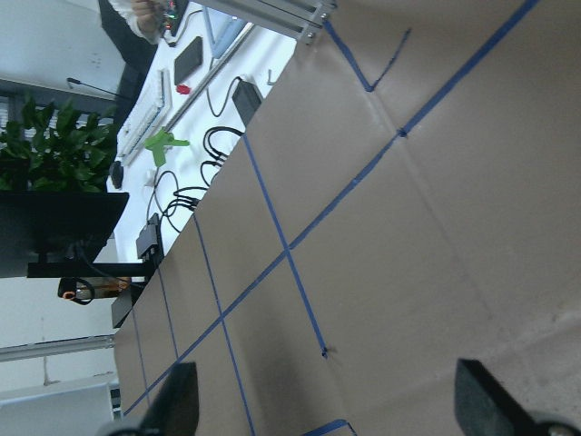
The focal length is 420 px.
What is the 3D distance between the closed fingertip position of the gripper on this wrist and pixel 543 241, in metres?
0.275

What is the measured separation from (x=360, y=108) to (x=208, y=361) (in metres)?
0.569

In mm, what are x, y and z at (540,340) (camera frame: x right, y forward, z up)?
(206, 349, -101)

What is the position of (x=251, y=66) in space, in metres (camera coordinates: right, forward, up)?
(-0.084, 0.855, 0.306)

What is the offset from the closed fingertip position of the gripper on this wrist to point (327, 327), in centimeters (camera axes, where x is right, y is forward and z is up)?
(3.4, 39.3, -8.6)

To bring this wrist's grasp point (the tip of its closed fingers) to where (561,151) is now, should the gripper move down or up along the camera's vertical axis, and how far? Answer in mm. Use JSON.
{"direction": "up", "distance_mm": 112}

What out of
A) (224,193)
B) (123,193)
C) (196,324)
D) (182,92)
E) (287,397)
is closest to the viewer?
(287,397)

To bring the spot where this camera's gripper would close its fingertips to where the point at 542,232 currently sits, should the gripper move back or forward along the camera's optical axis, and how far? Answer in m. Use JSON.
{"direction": "forward", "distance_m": 0.190}

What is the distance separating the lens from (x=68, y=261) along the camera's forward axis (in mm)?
1134

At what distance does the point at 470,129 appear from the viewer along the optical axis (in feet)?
1.322

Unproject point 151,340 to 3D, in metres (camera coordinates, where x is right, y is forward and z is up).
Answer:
(-0.358, 1.071, -0.310)

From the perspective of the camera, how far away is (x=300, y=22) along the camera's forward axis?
0.547m

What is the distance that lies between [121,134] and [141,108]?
23.9 cm

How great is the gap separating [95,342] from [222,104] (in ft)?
2.980

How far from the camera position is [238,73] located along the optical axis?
2.932 ft

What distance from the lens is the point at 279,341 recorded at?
63.7cm

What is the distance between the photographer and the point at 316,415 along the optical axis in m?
0.568

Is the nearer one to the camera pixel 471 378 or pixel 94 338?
pixel 471 378

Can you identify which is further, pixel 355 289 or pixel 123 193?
pixel 123 193

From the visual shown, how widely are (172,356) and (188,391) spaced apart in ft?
2.958

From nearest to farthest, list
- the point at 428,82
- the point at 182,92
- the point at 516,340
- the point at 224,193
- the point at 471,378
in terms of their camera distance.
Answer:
the point at 471,378 < the point at 516,340 < the point at 428,82 < the point at 224,193 < the point at 182,92

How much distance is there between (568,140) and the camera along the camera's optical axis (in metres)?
0.337

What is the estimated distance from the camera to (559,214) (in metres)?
0.341

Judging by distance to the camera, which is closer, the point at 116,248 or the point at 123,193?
the point at 123,193

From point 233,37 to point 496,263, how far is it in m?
0.702

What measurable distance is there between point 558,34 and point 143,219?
122.5cm

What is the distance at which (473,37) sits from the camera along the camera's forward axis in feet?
1.322
